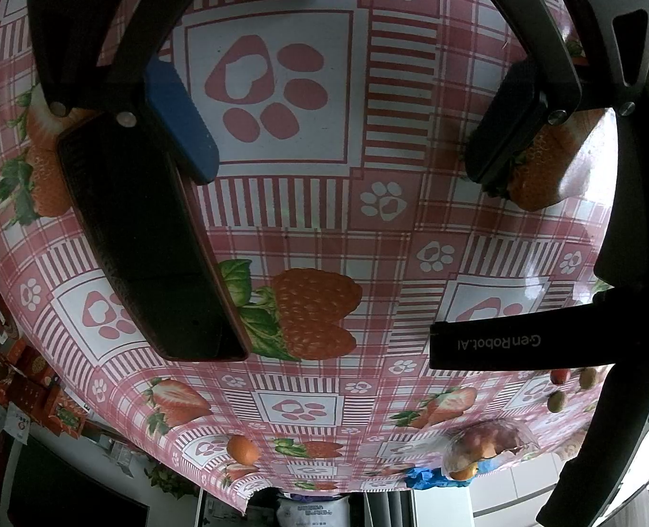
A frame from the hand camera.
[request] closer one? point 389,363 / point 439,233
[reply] point 439,233
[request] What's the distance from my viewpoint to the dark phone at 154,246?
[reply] 12.8 centimeters
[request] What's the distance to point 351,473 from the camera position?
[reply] 39.1 centimeters
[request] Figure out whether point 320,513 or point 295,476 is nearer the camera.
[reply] point 295,476
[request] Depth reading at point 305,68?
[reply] 9.0 centimeters
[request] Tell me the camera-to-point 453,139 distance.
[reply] 10.2 centimeters
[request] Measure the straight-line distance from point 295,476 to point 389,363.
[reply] 39.3 centimeters
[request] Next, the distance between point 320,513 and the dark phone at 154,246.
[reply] 134.8 centimeters
